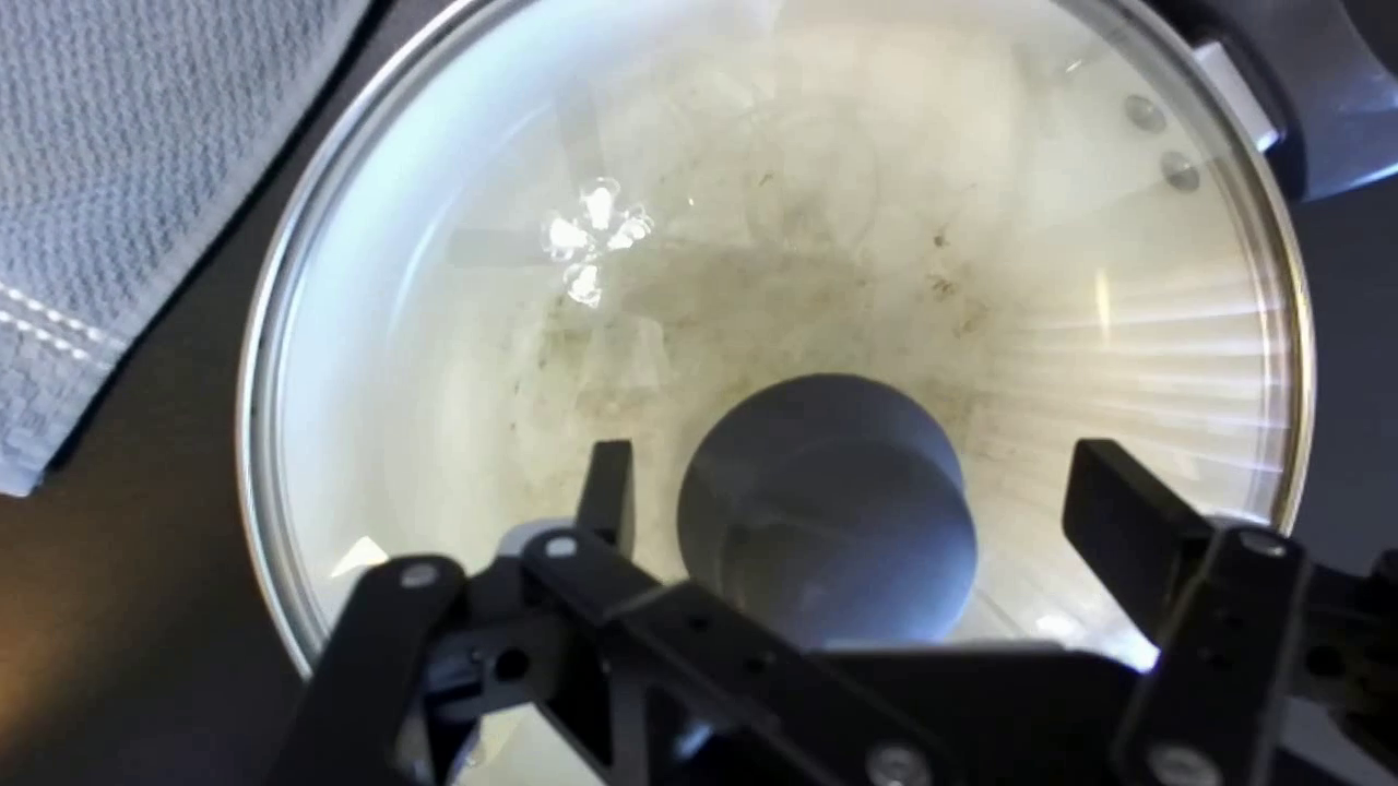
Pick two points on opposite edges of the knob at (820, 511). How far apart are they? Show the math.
Actual size ≈ 6.1 cm
Endpoints: (677, 514), (969, 508)
Size in the image = √((969 - 677)² + (514 - 508)²) = 292 px
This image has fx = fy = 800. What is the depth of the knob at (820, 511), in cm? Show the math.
Depth = focal length · actual size / size in the image = 800 · 6.1 / 292 = 16.7 cm
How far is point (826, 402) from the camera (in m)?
0.170
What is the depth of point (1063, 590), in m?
0.275
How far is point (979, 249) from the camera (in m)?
0.262
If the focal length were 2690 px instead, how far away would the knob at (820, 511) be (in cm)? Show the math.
Depth = focal length · actual size / size in the image = 2690 · 6.1 / 292 = 56.2 cm
